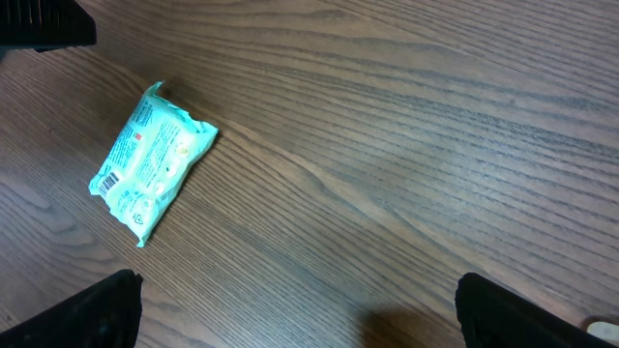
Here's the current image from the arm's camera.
which nearer the packet at (x=150, y=161) vs point (x=508, y=253) = point (x=508, y=253)
which nearer point (x=610, y=191) vs point (x=14, y=132) = point (x=610, y=191)
which nearer point (x=48, y=299) vs point (x=569, y=140) = point (x=569, y=140)
estimated depth of point (x=565, y=207) (cm) = 19.7
point (x=517, y=71) range from camera (cm) = 21.1
line length the packet at (x=150, y=161) to point (x=48, y=299) (cm) = 19.9
